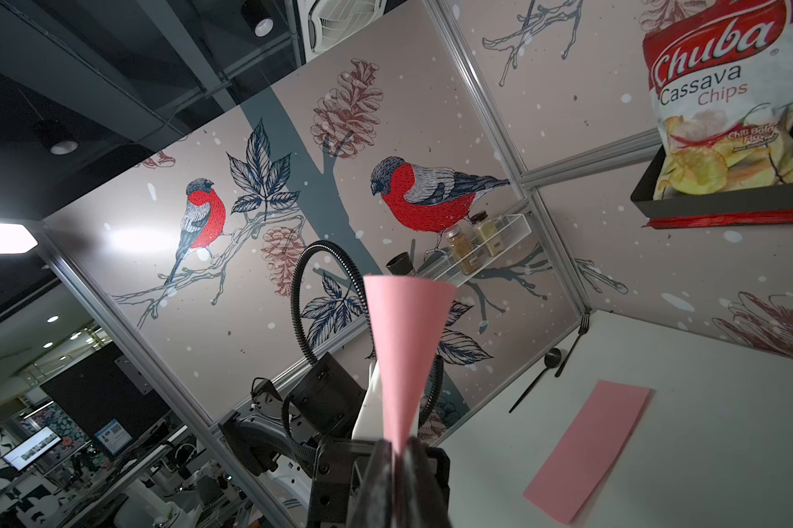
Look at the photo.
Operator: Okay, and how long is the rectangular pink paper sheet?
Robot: 0.299m
